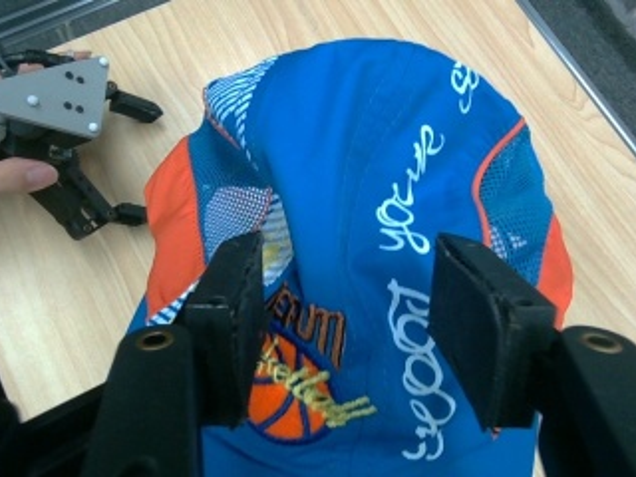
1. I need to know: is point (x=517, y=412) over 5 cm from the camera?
yes
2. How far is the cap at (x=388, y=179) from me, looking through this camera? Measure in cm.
12.8
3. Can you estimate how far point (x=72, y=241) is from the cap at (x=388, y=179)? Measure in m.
0.333
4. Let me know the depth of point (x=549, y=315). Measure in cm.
6.7
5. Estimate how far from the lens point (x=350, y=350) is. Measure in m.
0.107
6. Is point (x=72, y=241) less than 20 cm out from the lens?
no
